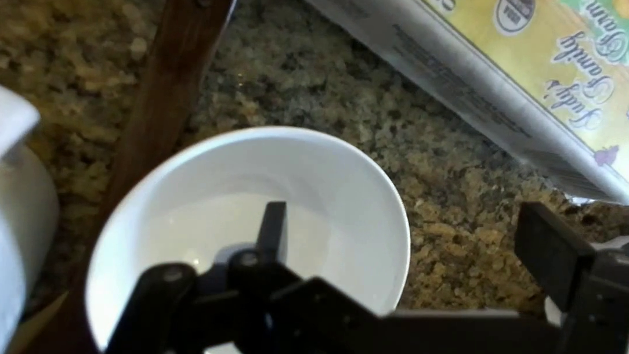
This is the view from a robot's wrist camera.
Operator: So how far away from us is the wooden handle located at (169,64) in this picture? Round it.
Robot: I'd say 7 inches.
Operator: Is the point at (624,341) nearer the camera than the point at (369,79) is? Answer yes or no.
Robot: yes
Operator: Straight-line distance, the point at (369,79) to the wooden handle located at (169,64)? Round it.
Robot: I'd say 4 inches.
Operator: If you measured from the camera, would the point at (438,44) or the point at (470,191) be closer?
Robot: The point at (438,44), I think.
Operator: The point at (344,304) or the point at (38,132): which one is nearer the camera?
Robot: The point at (344,304), it seems.
